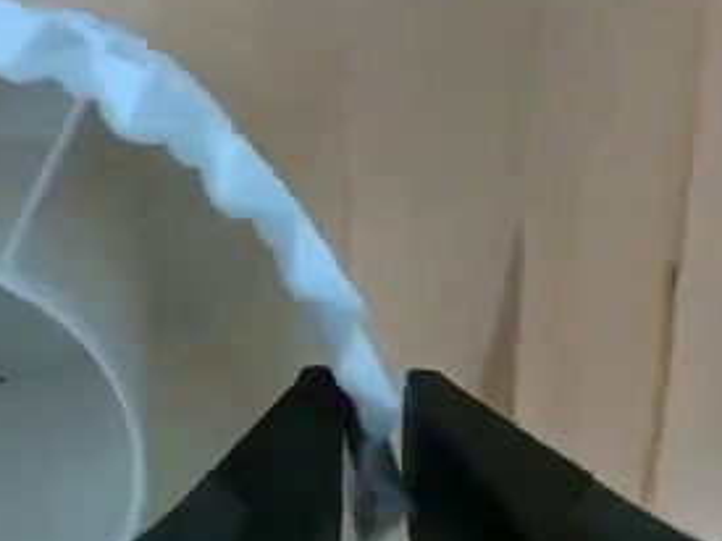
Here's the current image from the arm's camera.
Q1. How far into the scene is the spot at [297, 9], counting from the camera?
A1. approximately 20 centimetres

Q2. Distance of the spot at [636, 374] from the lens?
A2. approximately 25 centimetres

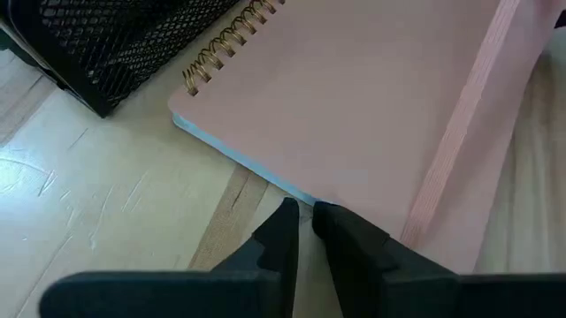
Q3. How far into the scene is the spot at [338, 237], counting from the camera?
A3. approximately 8 centimetres

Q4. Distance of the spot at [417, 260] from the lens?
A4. approximately 6 centimetres

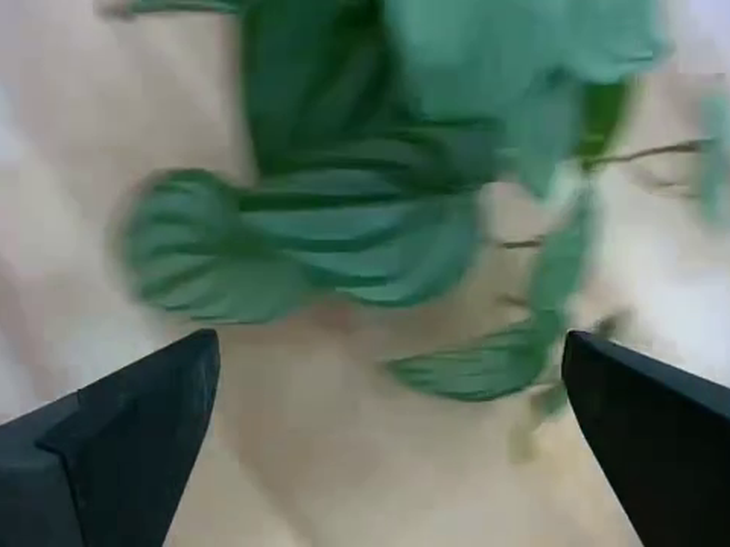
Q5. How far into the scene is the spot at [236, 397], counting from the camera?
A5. approximately 19 centimetres

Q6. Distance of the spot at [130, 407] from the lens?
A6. approximately 7 centimetres

